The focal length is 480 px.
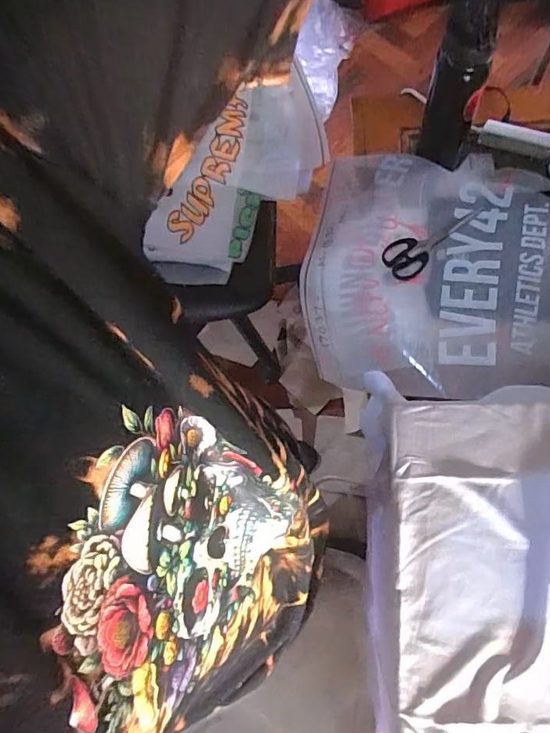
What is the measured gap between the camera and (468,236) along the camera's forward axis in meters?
0.76

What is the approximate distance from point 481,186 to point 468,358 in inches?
12.00

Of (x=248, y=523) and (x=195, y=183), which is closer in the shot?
(x=248, y=523)

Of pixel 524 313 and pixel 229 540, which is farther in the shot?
pixel 524 313

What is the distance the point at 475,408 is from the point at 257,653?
312 mm

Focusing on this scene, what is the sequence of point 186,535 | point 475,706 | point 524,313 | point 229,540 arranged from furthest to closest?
point 524,313 > point 475,706 > point 229,540 > point 186,535

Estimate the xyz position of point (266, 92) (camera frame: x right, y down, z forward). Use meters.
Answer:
(-0.004, -0.403, 0.744)

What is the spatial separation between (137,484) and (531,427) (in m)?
0.40

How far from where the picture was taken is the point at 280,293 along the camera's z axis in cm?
142.6

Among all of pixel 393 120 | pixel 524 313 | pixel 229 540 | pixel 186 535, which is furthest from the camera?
pixel 393 120

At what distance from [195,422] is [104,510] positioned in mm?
74

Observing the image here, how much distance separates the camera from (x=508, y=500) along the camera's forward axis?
0.44 meters

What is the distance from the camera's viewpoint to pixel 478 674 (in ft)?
1.33

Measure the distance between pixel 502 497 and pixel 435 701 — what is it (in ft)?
0.65

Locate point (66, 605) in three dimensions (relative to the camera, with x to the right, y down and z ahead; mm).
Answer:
(-81, 97, 198)

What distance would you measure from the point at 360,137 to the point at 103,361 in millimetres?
923

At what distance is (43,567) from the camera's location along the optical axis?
0.19 meters

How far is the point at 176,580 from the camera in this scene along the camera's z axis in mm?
254

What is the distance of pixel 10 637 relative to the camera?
176mm

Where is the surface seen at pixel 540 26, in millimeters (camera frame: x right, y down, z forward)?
(876, -1101, 1529)

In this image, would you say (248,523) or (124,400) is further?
(248,523)

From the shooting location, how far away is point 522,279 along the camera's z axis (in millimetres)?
714

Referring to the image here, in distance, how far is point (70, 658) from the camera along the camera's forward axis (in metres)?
0.20
